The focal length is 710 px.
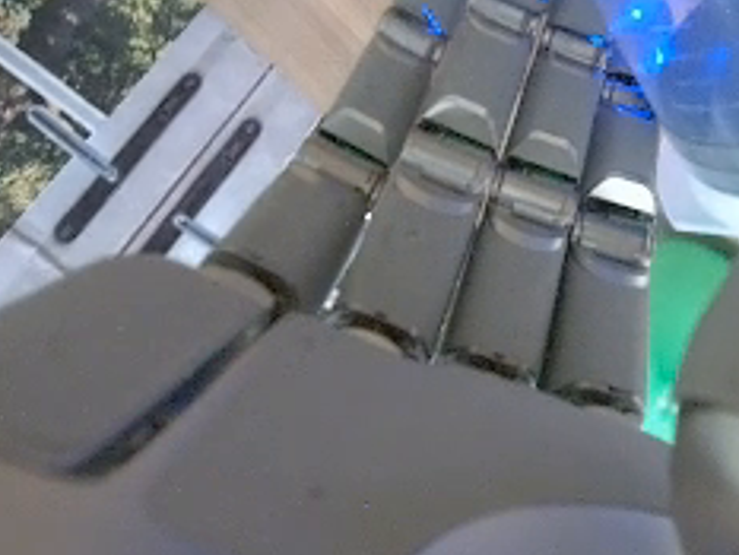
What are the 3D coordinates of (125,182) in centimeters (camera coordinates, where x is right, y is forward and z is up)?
(-14.9, 49.9, 5.9)

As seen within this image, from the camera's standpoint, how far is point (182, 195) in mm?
509

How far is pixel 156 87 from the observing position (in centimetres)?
50.1

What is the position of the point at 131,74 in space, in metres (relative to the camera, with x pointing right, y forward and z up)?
(-0.147, 0.497, 0.124)

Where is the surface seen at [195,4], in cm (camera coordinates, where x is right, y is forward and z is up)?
(-11.3, 50.4, 17.2)

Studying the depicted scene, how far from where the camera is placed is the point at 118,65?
0.494 metres

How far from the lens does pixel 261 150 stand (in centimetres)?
52.2

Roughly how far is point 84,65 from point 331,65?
0.164 meters

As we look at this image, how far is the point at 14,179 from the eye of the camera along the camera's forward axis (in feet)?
1.589

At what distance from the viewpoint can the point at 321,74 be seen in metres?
0.454

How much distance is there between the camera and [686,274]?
10.79 inches

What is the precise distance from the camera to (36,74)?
48.3 centimetres

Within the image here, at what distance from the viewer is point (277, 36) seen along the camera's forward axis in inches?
17.79
